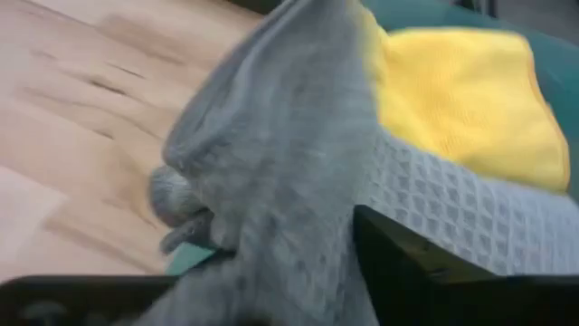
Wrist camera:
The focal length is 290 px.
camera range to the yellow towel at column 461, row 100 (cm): 16.8
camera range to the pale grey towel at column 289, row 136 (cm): 11.1
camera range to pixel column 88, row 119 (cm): 19.8
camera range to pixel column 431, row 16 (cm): 21.6
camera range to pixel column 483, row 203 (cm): 12.2
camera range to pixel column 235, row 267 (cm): 6.0
